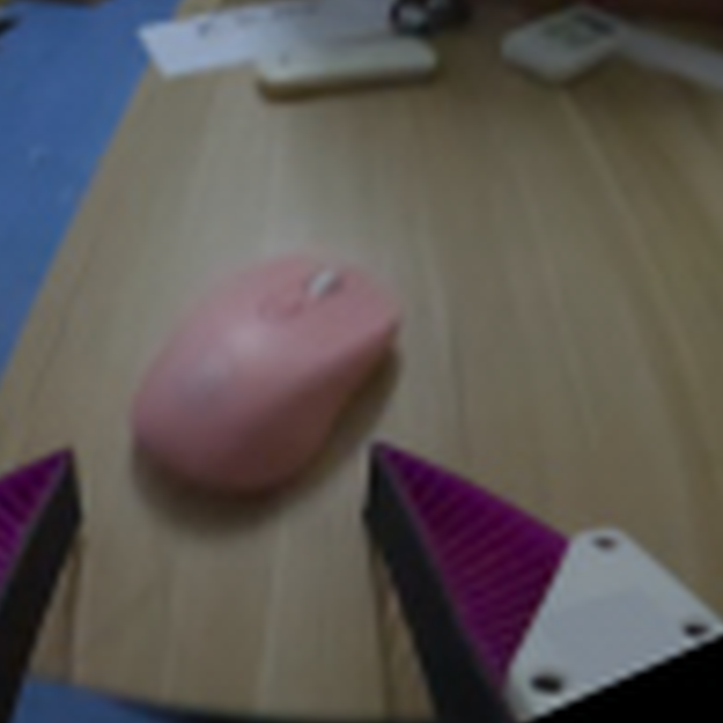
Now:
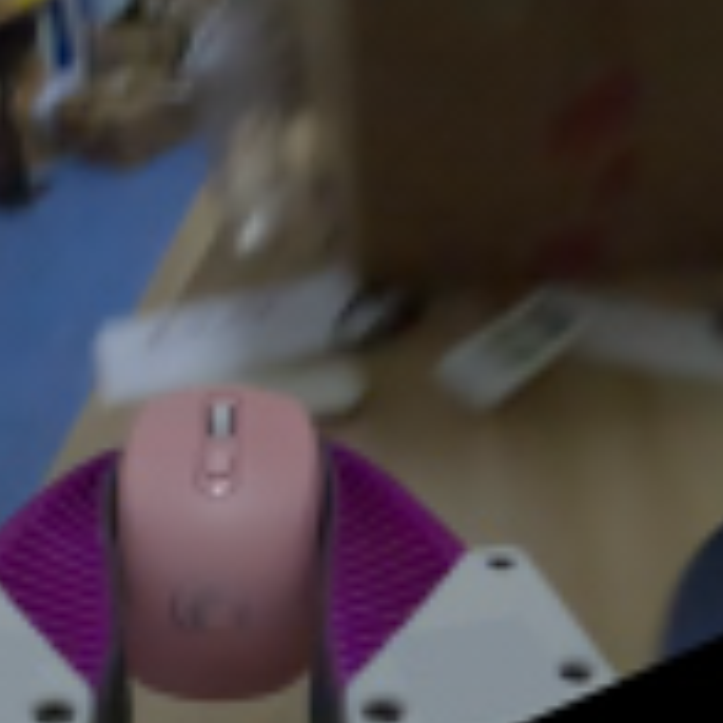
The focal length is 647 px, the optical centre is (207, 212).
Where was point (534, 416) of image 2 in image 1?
[601, 93]
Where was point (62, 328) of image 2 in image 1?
[37, 150]
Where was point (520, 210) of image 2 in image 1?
out of view
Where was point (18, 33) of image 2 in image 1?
out of view
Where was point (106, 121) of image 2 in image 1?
out of view
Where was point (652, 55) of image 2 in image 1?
out of view
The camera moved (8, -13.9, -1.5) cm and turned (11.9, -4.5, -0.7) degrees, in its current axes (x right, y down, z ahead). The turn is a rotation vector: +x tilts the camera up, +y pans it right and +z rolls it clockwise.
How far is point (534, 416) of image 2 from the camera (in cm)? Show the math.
Same point in image 1: (601, 93)
Lens distortion: too large to triangulate
Estimated depth ≈ 38.1 cm
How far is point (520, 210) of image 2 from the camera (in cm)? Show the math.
Same point in image 1: out of view, so can't triangulate
Estimated depth ≈ 47.7 cm
